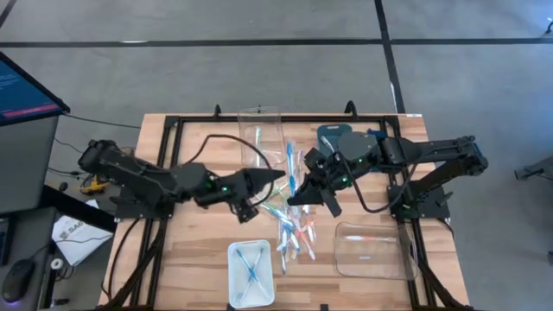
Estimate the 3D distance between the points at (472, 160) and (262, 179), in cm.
48.5
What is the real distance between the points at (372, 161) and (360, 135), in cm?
6.6
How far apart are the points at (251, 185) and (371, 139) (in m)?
0.257
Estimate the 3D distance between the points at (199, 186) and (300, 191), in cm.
22.7
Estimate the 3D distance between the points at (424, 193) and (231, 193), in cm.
62.6
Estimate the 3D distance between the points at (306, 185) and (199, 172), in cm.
24.1
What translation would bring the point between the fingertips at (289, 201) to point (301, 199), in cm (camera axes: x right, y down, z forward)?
2.9, -0.6, -1.5
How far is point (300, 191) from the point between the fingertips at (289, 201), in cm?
3.6
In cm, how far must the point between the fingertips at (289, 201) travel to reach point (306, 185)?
5.5
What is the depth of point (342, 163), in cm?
60.3
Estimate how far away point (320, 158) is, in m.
0.566
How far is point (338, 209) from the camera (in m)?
0.548
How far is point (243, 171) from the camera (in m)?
0.538
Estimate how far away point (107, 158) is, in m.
0.629
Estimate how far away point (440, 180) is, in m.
0.774
